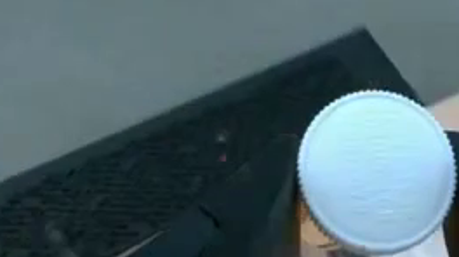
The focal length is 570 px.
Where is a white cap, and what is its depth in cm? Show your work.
Pixel: (376, 164)
Opposite edges: (376, 91), (376, 252)
Size in pixels = 252 - 91 = 161 px
Physical size ≈ 2.5 cm
Depth = focal length × physical size / size in pixels = 570 × 2.5 / 161 = 8.9 cm
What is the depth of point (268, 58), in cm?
149.3
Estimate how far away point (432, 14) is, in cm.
158.2
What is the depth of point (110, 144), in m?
0.74
